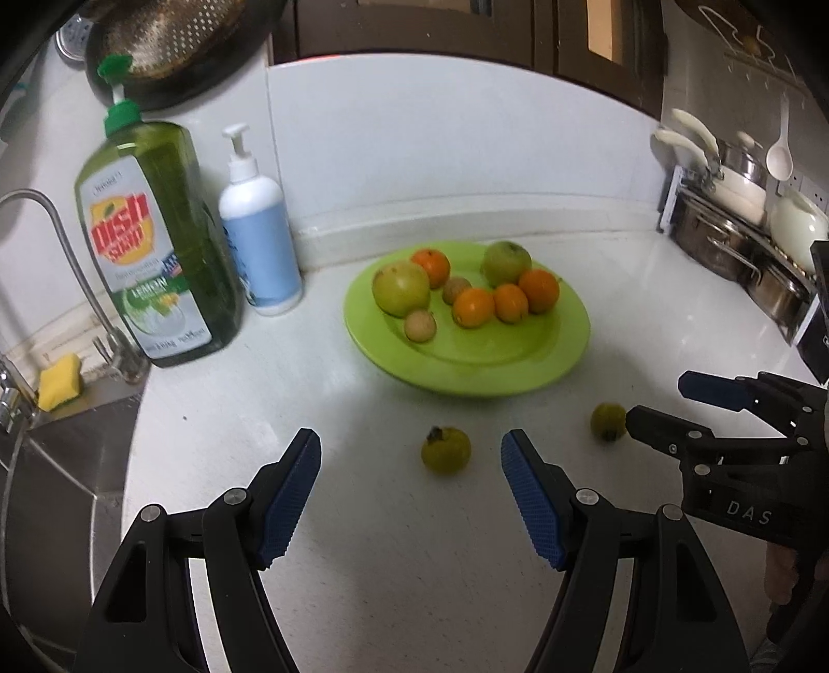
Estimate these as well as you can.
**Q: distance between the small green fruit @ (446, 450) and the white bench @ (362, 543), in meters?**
Looks like 0.071m.

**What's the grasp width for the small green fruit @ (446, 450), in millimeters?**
Around 28mm across.

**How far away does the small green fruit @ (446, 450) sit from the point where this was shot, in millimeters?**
It's about 167mm away.

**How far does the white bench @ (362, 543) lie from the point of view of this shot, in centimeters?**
It's 15.1cm away.

